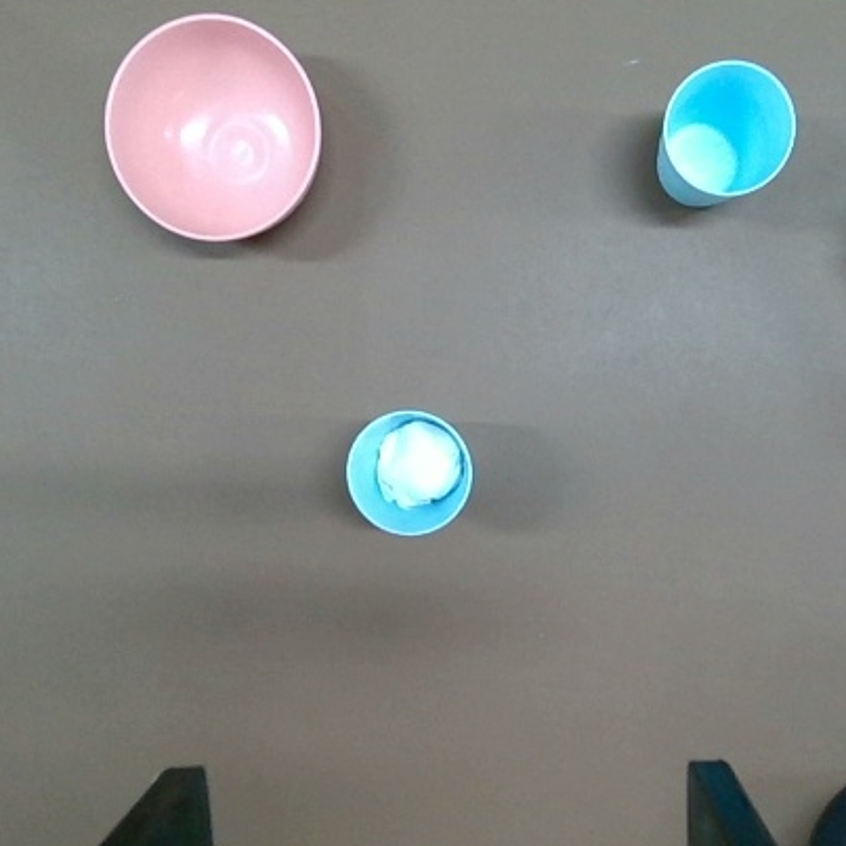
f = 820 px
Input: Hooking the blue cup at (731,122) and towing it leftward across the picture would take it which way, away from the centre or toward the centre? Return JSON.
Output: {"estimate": "toward the centre"}
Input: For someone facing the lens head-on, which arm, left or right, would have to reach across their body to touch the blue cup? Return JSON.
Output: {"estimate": "right"}
